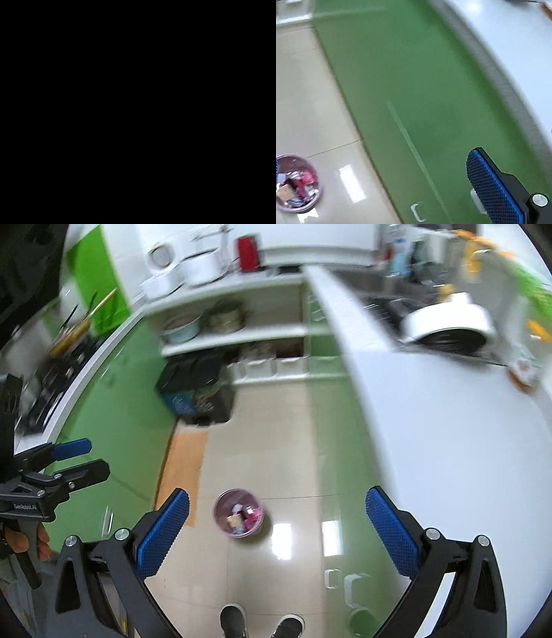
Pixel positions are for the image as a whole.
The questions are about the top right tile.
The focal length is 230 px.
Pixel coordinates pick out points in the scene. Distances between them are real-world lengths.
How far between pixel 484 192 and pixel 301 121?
3.433 ft

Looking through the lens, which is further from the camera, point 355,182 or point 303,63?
point 303,63

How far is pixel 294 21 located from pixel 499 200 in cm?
138.3

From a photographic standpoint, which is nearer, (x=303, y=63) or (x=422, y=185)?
(x=422, y=185)

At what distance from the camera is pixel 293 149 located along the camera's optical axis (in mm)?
914

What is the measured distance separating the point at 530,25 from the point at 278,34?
130.0 centimetres

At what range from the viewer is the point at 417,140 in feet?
2.116

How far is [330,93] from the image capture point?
3.656 feet

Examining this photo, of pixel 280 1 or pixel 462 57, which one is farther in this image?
pixel 280 1

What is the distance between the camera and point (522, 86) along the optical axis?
1.132ft

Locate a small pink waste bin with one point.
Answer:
[299,186]

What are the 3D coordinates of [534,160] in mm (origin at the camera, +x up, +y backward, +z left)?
(-84, -344, -206)

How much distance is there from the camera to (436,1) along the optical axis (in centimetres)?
40.8

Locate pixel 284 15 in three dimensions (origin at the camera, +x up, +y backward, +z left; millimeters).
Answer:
(546, -1067, 721)

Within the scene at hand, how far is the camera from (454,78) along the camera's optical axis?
452 mm

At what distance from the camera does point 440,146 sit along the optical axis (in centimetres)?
56.8

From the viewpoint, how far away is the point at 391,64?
0.643m

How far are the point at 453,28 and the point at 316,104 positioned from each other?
0.863 metres
